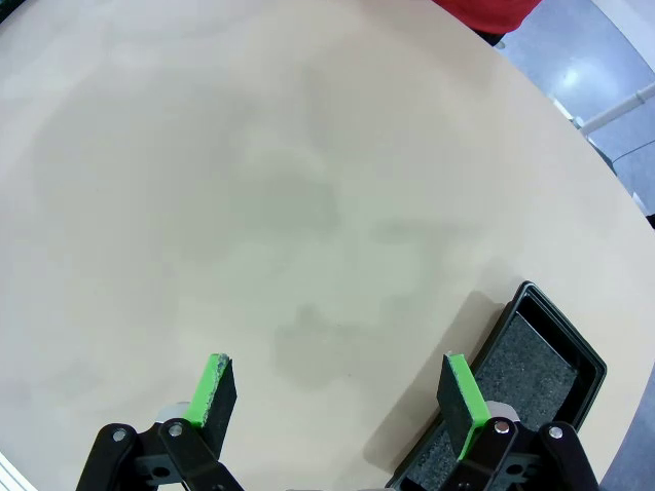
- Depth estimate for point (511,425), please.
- 3.2 inches
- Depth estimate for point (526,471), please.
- 3.1 inches
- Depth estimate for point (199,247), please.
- 9.8 inches
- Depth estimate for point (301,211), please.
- 10.4 inches
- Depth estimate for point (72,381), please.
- 8.4 inches
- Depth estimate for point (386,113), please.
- 11.4 inches
